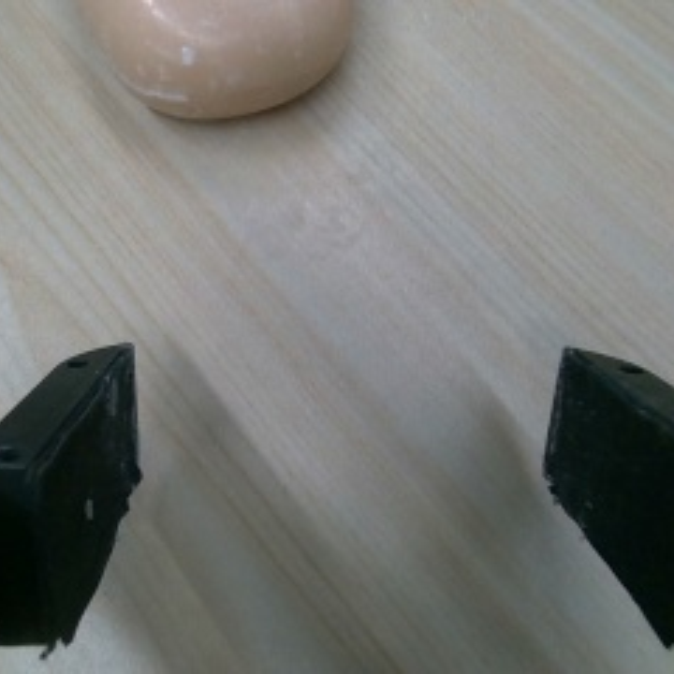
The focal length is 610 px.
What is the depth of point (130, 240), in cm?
12.5
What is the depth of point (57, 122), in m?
0.132
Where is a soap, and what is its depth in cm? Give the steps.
Position in the image: (214, 60)
Edges: (108, 58), (341, 58)
Span in the image = 341 - 108 = 233 px
Physical span: about 4.5 cm
Depth = focal length * physical span / span in the image = 610 * 4.5 / 233 = 11.8 cm
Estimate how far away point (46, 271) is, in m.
0.123
